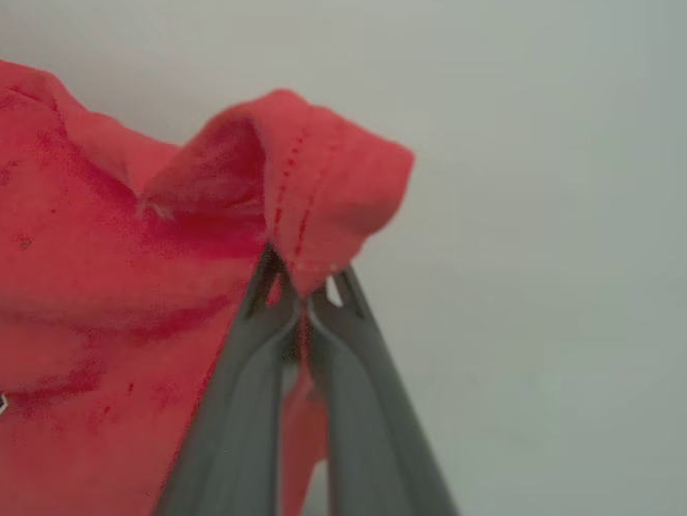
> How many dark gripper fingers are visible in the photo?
Two
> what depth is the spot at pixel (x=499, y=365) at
That's 0.337 m.
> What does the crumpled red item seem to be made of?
Soft fabric
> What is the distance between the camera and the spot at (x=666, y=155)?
Somewhere near 0.242 m.
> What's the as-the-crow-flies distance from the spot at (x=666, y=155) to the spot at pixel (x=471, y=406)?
Around 0.202 m.
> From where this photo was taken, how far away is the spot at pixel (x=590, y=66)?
Roughly 0.225 m from the viewpoint.
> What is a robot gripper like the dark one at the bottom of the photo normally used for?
It is used for grasping and holding objects.
